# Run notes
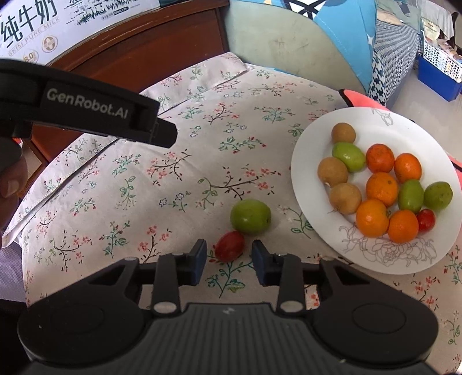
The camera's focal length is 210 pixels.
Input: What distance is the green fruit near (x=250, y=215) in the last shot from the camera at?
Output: 16.5 cm
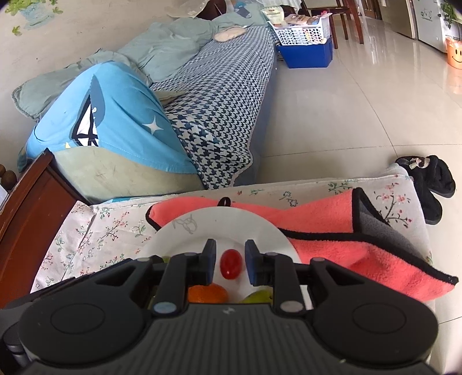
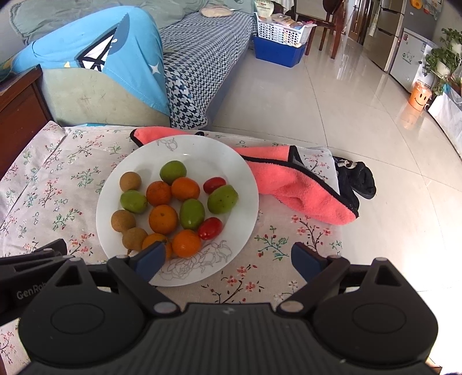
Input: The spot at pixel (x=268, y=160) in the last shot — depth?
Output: 25.3 cm
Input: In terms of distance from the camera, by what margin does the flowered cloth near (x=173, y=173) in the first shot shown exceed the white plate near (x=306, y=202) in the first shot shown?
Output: 5.9 cm
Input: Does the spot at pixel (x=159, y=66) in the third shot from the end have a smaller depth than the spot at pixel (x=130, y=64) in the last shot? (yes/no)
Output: no
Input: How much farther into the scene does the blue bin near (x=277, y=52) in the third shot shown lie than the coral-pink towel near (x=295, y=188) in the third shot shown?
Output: 108.5 cm
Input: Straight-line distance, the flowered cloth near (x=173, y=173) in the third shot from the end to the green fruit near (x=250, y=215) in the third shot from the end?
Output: 11.6 cm
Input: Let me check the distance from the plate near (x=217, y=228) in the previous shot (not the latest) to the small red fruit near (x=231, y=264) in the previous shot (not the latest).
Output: 4.3 cm
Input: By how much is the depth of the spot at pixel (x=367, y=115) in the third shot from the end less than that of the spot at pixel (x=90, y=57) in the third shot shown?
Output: 4.6 cm
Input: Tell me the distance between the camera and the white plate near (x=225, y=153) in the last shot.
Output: 28.0 cm
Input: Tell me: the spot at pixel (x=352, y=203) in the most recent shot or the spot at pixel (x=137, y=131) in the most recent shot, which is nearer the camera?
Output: the spot at pixel (x=137, y=131) in the most recent shot
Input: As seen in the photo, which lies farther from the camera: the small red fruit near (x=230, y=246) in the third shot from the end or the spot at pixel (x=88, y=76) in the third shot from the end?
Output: the spot at pixel (x=88, y=76) in the third shot from the end
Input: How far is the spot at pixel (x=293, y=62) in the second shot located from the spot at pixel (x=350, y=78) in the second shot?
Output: 47.4 cm
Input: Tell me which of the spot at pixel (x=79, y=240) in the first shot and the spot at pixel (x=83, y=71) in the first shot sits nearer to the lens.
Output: the spot at pixel (x=79, y=240) in the first shot
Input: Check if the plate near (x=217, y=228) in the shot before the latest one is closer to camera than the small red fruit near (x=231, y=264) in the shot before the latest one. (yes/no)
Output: no
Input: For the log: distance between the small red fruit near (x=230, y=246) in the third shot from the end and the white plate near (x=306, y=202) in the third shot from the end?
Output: 7.7 cm
